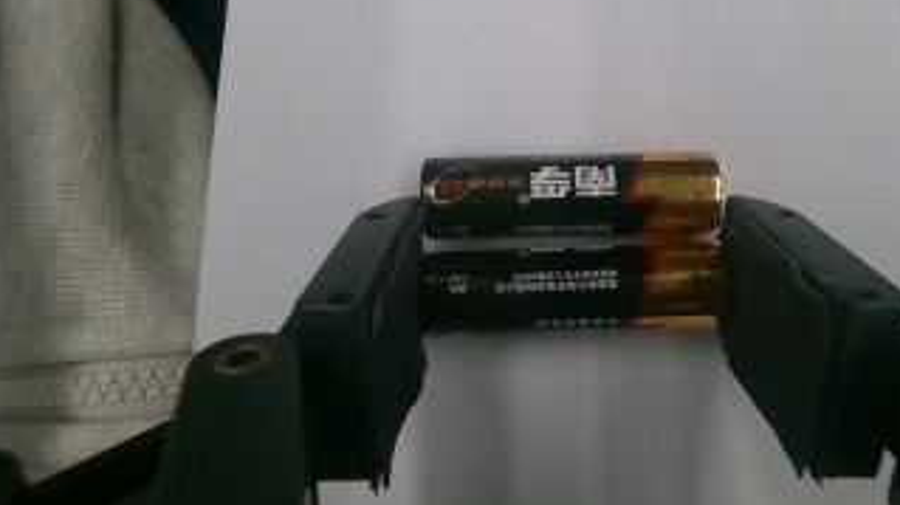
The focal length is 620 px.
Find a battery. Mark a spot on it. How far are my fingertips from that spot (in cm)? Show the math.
Where the fingertips would meet: at (566, 238), depth ~ 11.2 cm
Battery: at (591, 196), depth ~ 8.8 cm
Ahead = object depth - fingertip depth = 8.8 - 11.2 = -2.4 cm
Right of the fingertips ~ 0.2 cm
Down from the fingertips ~ -0.8 cm
Straight-line distance = sqrt(ahead**2 + right**2 + down**2) = sqrt((-2.4)**2 + 0.2**2 + (-0.8)**2) = 2.5 cm
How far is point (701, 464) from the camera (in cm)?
10.4
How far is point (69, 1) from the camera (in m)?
0.150
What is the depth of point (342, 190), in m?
0.114
